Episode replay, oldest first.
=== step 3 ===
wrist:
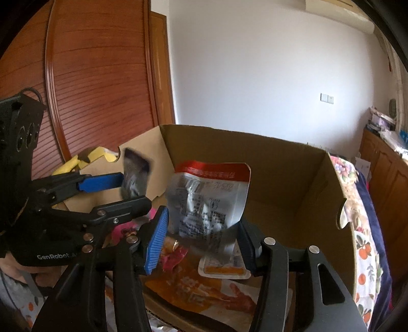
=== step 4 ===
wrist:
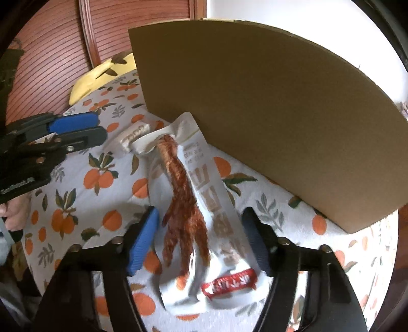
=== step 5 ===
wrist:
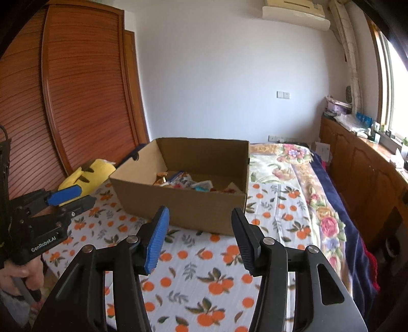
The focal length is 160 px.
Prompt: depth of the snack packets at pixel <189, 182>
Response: around 45.8 centimetres

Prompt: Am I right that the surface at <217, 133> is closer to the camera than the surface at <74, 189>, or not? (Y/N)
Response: N

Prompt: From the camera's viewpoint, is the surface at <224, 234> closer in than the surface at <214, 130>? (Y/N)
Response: Y

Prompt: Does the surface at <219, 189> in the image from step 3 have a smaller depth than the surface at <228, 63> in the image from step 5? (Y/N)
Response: Y

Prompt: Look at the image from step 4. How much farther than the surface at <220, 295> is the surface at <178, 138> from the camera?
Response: around 6.1 centimetres

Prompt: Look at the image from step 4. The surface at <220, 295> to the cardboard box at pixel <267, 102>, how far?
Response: around 13.7 centimetres

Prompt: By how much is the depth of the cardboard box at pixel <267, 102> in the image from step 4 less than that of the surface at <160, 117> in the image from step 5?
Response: 212.0 centimetres

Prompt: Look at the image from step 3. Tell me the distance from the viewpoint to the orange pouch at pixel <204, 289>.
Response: around 13.7 centimetres

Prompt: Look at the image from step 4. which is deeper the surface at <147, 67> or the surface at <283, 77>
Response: the surface at <147, 67>

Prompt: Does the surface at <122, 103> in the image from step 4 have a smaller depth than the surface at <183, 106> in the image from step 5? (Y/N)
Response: Y

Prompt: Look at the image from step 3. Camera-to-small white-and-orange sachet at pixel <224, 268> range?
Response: around 15.9 centimetres

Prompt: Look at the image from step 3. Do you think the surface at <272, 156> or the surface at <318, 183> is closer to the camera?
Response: the surface at <318, 183>

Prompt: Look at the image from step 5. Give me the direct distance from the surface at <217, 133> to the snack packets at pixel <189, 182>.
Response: around 177.4 centimetres

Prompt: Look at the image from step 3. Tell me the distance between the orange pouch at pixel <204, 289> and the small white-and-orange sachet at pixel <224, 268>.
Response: around 3.5 centimetres

